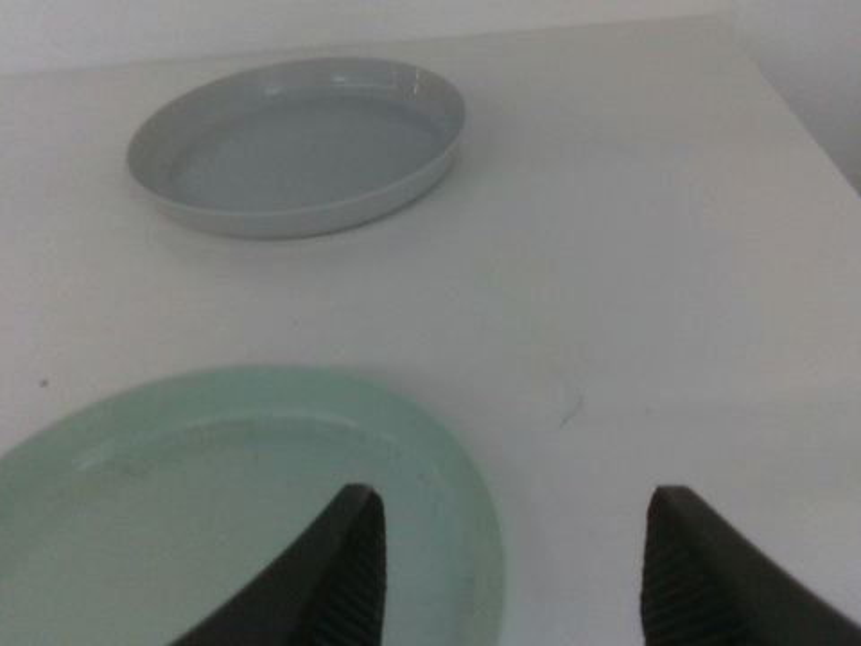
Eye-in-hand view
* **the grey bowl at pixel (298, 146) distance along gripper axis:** 0.38 m.
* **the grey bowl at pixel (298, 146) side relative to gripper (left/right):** Left.
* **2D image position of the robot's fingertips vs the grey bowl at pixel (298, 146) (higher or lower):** Lower.
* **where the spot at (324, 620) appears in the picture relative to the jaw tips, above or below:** Below.
